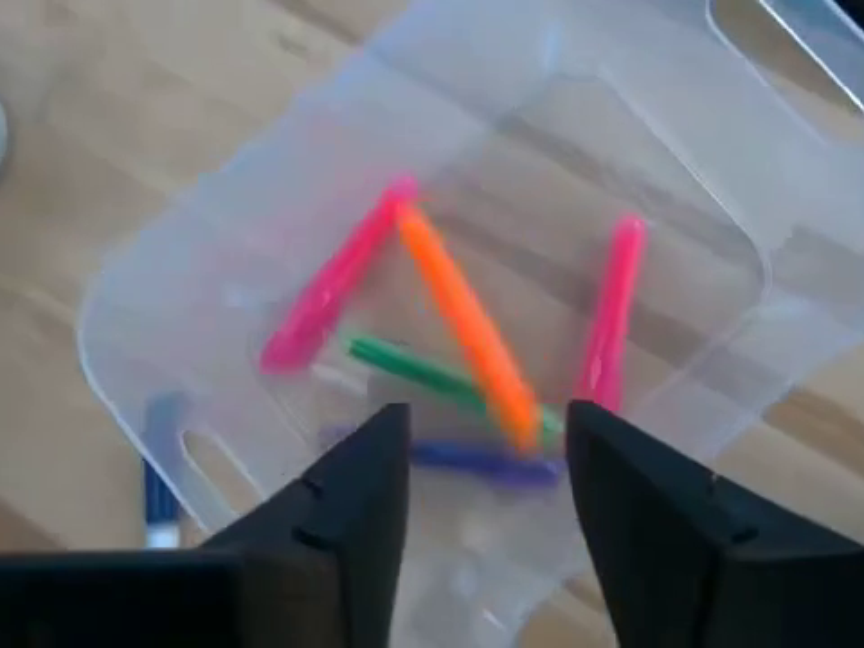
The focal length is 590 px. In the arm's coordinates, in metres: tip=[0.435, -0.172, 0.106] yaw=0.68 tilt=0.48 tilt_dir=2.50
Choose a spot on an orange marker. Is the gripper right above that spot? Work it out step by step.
Orange marker: pixel (510, 398)
Going straight down, the gripper lands at: (503, 405)
Error right in the picture ≈ 0.003 m
Error up in the picture ≈ 0.003 m
Picture right, in the arm's axes = (cos(yaw), sin(yaw)) = (cos(0.68), sin(0.68)) = (0.778, 0.629)
Picture up, in the arm's axes = (-sin(yaw), cos(yaw)) = (-0.629, 0.778)
Move = error right · picture right + error up · picture up = 0.003 · (0.778, 0.629) + 0.003 · (-0.629, 0.778) = (0.000, 0.004) m
Target = tip + move = (0.435, -0.172) + (0.000, 0.004) = (0.435, -0.168) m
Distance to move = √(0.000² + 0.004²) = 0.004 m
Lined up (within 0.02 m)? 0.004 < 0.02, so yes
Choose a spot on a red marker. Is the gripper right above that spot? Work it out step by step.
Red marker: pixel (602, 375)
Going straight down, the gripper lands at: (503, 405)
Error right in the picture ≈ 0.035 m
Error up in the picture ≈ 0.010 m
Picture right, in the arm's axes = (cos(yaw), sin(yaw)) = (cos(0.68), sin(0.68)) = (0.778, 0.629)
Picture up, in the arm's axes = (-sin(yaw), cos(yaw)) = (-0.629, 0.778)
Move = error right · picture right + error up · picture up = 0.035 · (0.778, 0.629) + 0.010 · (-0.629, 0.778) = (0.021, 0.030) m
Target = tip + move = (0.435, -0.172) + (0.021, 0.030) = (0.456, -0.142) m
Distance to move = √(0.021² + 0.030²) = 0.037 m
Lined up (within 0.02 m)? 0.037 ≥ 0.02, so no
